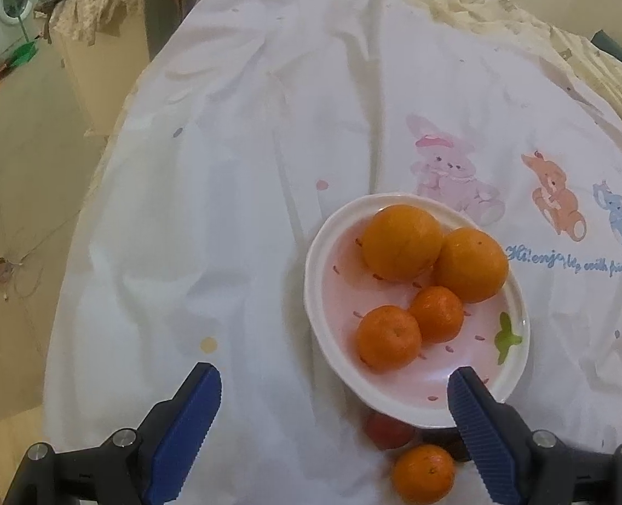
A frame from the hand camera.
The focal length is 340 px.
What's the z-distance of the spot at x=491, y=194 from the camera? Roughly is fine.
335 mm
If you measured from the camera, how much farther would the spot at x=353, y=77 be than the spot at x=191, y=292? Roughly is fine.
188 mm
How far from the camera would you say the spot at x=416, y=470 is? Roughly is fine.
172 mm
Need the farther of the spot at x=212, y=395 and the spot at x=306, y=370 from the camera.
the spot at x=306, y=370
Is the spot at x=285, y=78 less than 300 mm out from the lens?
no
Distance between the spot at x=491, y=194 and the spot at x=353, y=77 please
Roughly is fine.
223 mm
